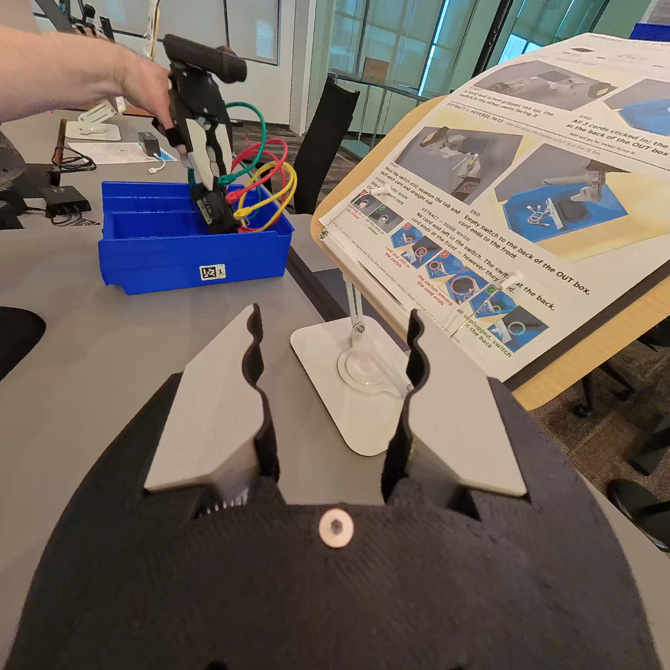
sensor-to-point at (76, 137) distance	104 cm
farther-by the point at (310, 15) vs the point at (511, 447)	363 cm
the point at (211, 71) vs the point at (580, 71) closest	the point at (580, 71)
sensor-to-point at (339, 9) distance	395 cm
